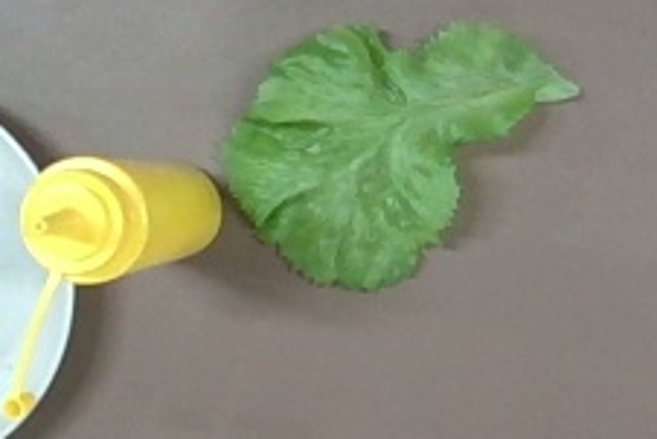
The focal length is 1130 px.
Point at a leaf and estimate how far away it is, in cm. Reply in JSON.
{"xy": [356, 123], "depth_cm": 53.5}
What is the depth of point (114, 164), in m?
0.423
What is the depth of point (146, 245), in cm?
42.9
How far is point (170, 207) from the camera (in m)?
0.456
